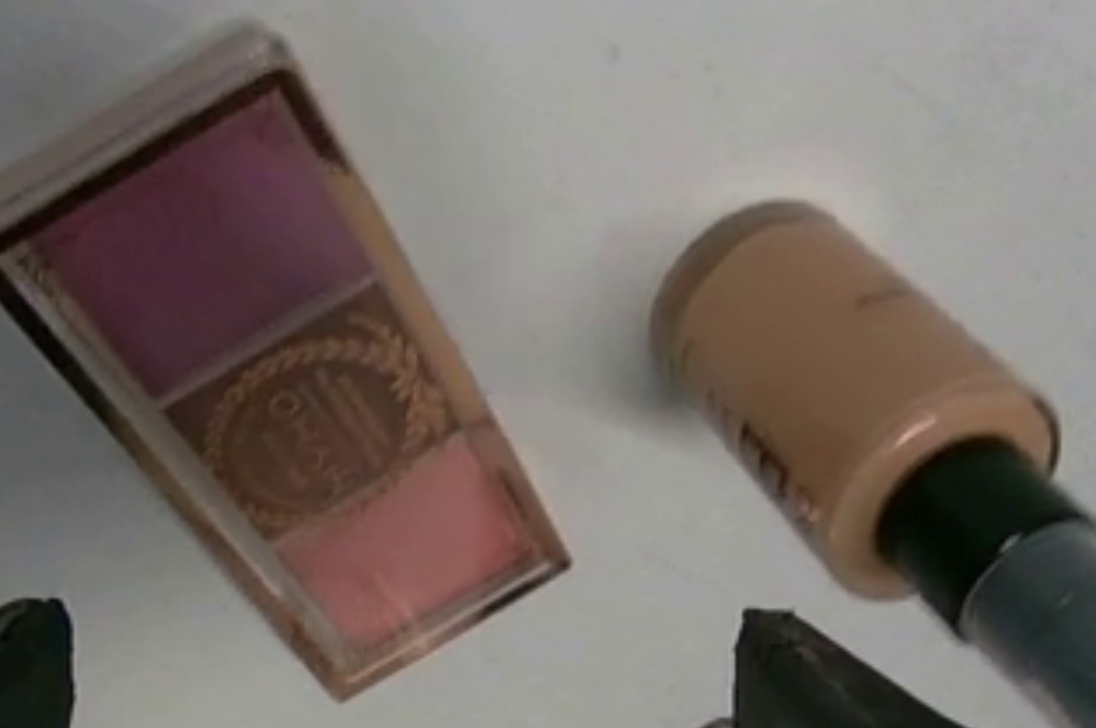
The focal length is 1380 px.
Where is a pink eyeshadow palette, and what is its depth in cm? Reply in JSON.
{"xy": [197, 257], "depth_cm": 17.2}
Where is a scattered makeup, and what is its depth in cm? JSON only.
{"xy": [873, 414], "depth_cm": 17.6}
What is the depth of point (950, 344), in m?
0.180
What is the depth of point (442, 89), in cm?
17.9
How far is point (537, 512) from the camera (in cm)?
21.9
